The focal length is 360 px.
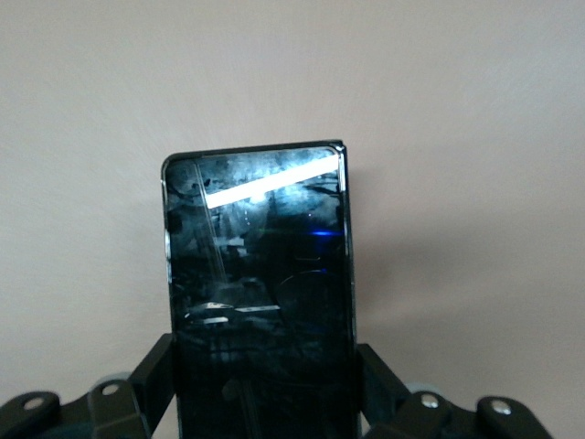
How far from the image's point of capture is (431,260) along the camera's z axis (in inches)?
7.29

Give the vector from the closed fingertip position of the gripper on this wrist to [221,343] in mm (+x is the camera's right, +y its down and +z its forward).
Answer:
(-19, -9, -18)

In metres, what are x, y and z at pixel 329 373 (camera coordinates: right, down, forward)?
(0.014, 0.062, 0.142)

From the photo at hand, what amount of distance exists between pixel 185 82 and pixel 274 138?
0.178ft

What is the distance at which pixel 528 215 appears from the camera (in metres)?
0.18

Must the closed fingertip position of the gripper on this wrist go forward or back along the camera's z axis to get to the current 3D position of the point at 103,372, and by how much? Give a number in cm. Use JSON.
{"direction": "forward", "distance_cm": 1.9}

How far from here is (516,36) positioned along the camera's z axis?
183mm

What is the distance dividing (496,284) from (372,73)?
0.13m

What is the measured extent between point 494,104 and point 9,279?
0.27 metres

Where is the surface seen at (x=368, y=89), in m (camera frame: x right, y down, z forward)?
(0.038, -0.068, 0.183)

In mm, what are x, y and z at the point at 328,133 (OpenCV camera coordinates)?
(17, -45, 183)

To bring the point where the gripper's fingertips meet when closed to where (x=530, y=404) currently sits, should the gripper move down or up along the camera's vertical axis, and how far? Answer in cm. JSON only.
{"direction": "down", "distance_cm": 3.8}

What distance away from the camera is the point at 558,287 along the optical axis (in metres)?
0.19

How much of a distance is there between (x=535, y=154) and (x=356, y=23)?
0.12 m

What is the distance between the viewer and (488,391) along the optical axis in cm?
18.7

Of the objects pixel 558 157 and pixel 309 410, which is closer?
pixel 309 410

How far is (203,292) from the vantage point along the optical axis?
145 mm

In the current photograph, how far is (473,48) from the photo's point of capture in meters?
0.18

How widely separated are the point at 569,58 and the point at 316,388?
208 mm

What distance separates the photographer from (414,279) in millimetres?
185

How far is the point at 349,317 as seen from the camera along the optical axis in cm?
14.3

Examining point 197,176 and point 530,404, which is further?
point 530,404

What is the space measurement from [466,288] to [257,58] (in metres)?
0.16

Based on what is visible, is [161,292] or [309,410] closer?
[309,410]

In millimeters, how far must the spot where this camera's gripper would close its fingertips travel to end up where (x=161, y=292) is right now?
65
